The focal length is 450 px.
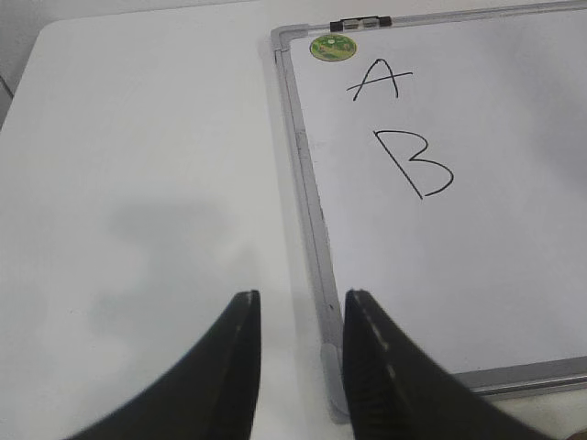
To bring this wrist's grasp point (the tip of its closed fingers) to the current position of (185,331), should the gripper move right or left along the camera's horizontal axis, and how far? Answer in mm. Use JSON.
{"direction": "left", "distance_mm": 81}

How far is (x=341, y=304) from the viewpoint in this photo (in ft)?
1.099

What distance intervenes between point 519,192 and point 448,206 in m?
0.064

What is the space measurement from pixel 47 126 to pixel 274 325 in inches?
13.04

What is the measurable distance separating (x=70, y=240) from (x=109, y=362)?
0.119 metres

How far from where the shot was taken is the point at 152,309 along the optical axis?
34.1 cm

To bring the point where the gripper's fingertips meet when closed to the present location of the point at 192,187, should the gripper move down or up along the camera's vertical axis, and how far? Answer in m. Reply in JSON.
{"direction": "up", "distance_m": 0.052}

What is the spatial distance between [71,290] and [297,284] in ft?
0.578

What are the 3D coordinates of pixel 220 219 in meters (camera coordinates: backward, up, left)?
(-0.390, -0.013, 0.063)

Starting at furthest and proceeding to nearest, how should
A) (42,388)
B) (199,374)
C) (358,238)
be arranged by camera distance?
(358,238) → (42,388) → (199,374)

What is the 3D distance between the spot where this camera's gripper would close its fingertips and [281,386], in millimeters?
202

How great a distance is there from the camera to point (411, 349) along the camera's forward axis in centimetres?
8.8

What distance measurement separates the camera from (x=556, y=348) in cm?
30.8

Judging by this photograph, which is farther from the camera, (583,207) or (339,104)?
(339,104)

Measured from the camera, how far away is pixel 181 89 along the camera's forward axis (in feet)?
1.657

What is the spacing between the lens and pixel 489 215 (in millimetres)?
378

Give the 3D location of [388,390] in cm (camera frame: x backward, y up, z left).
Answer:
(-7.4, -3.0, -1.5)

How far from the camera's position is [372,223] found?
37.8 cm

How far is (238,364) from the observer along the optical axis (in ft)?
0.279

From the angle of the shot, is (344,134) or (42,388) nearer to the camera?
(42,388)

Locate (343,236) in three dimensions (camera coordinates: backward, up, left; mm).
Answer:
(-372, -26, -41)

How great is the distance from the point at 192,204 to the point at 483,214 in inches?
9.86

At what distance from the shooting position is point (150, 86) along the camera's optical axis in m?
0.509

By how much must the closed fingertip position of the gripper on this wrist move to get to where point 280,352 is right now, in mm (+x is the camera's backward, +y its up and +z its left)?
(-197, -68, 12)

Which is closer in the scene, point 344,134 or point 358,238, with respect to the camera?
point 358,238

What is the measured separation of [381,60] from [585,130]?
0.713 feet

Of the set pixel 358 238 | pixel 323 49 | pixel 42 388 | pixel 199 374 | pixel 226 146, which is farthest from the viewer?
pixel 323 49
